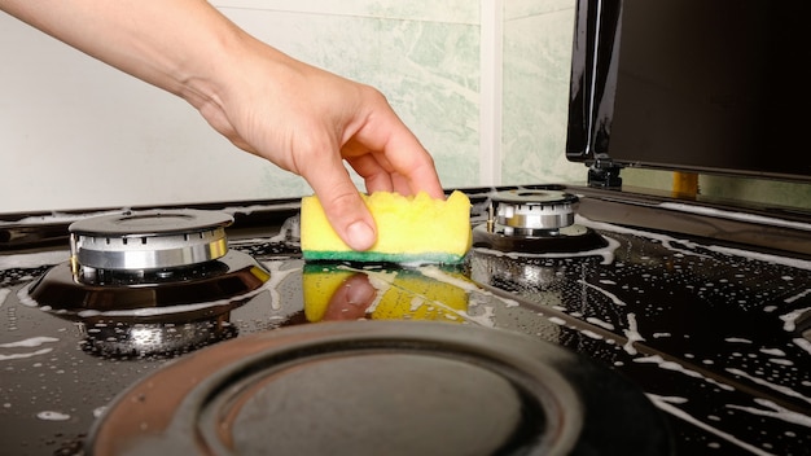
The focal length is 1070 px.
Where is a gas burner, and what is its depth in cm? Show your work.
Position in the image: (150, 270)
Endpoints: (29, 290), (259, 264)
Apparent size = √((259 - 29)² + (290 - 264)²) = 231 px
Real size ≈ 11.3 cm
Distance = focal length · real size / apparent size = 1070 · 11.3 / 231 = 52.3 cm
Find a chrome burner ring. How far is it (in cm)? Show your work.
Position in the image: (148, 240)
Endpoints: (70, 246), (224, 233)
Apparent size = √((224 - 70)² + (246 - 233)²) = 155 px
Real size ≈ 7.6 cm
Distance = focal length · real size / apparent size = 1070 · 7.6 / 155 = 52.5 cm
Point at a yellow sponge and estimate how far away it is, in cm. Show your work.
Position in the image: (395, 229)
Endpoints: (302, 235), (469, 227)
Apparent size = √((469 - 302)² + (235 - 227)²) = 167 px
Real size ≈ 8.9 cm
Distance = focal length · real size / apparent size = 1070 · 8.9 / 167 = 57.0 cm
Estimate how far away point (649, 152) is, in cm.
68.9
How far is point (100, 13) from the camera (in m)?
0.565
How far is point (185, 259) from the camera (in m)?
0.528
